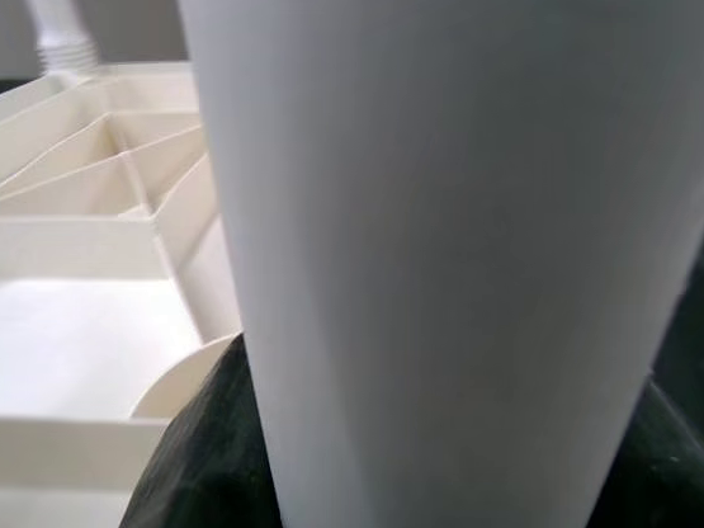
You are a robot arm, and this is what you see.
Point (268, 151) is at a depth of 5.1 cm.
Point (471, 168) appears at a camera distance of 4.6 cm.
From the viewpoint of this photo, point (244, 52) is 4.8 cm away.
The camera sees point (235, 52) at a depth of 4.9 cm.
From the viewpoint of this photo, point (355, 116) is 4.7 cm away.
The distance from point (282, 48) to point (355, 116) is 0.9 cm.
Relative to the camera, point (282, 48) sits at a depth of 4.6 cm.
